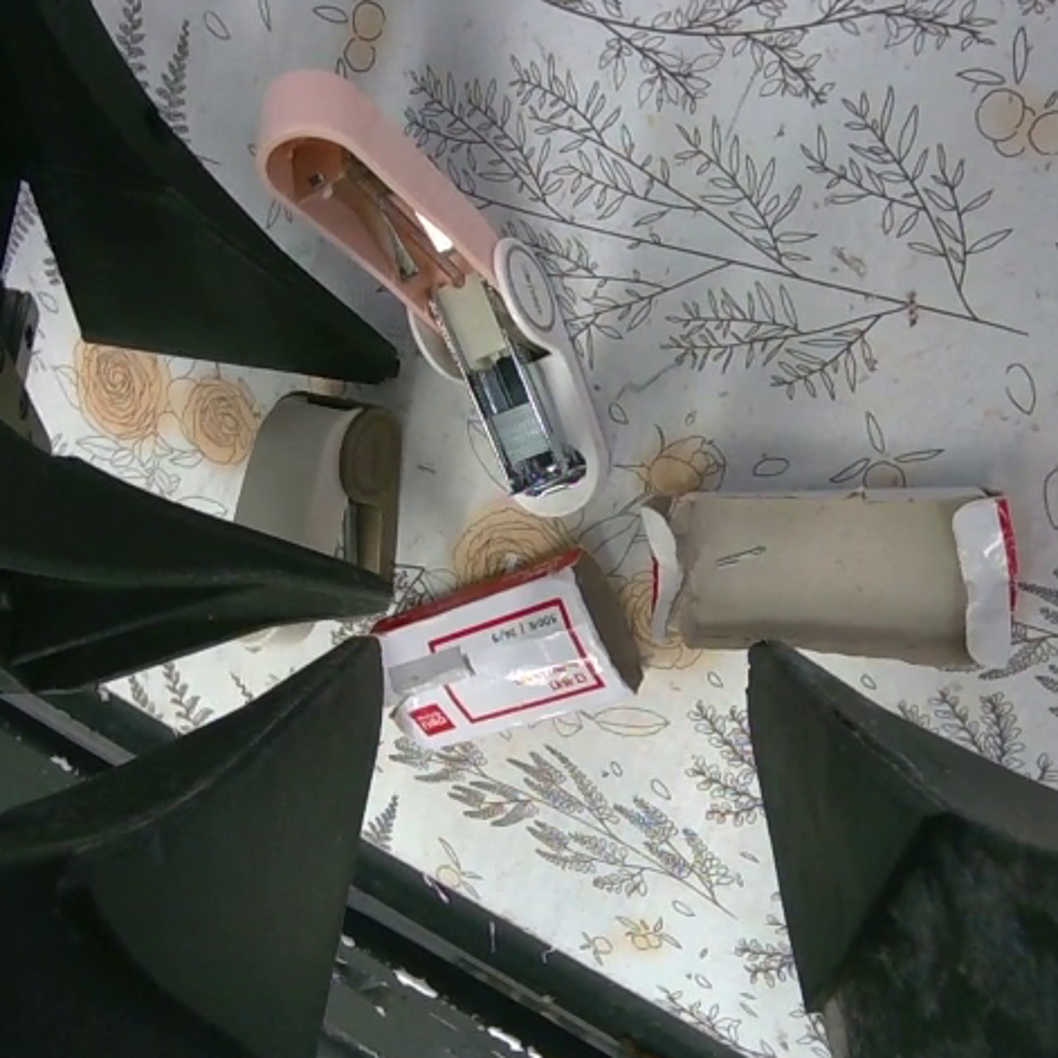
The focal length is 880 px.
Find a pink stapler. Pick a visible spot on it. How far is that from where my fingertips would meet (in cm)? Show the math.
Where the fingertips would meet: at (563, 659), depth ≈ 14.9 cm
Pink stapler: at (486, 320), depth ≈ 20.4 cm
Ahead = object depth - fingertip depth = 20.4 - 14.9 = 5.5 cm
Right of the fingertips ≈ -1.8 cm
Down from the fingertips ≈ -7.2 cm
Total distance = √(ahead² + right² + down²) = √(5.5² + (-1.8)² + (-7.2)²) = 9.2 cm
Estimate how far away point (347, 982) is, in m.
0.305
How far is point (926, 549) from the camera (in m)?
0.195
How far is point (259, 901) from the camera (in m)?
0.090
